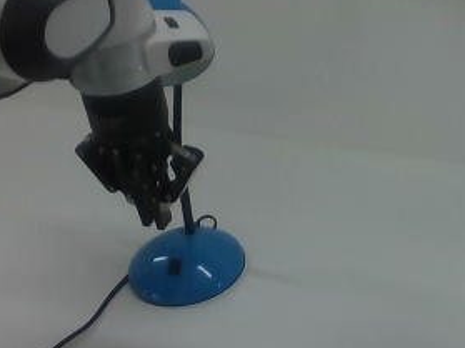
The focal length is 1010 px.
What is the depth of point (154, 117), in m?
0.929
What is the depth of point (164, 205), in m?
1.007
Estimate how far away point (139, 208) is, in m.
1.018
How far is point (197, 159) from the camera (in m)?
0.963
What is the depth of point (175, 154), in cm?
95.8
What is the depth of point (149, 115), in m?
0.925
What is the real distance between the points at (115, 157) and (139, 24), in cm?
15.4
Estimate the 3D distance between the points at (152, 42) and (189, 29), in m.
0.042
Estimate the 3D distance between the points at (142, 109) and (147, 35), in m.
0.070
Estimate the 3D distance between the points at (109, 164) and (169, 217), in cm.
8.0
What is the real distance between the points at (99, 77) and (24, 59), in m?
0.113
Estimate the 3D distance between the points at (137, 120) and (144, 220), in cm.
14.3
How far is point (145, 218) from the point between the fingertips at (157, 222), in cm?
1.4
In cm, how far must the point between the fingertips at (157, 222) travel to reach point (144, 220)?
1.6
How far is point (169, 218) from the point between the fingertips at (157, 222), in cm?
2.5
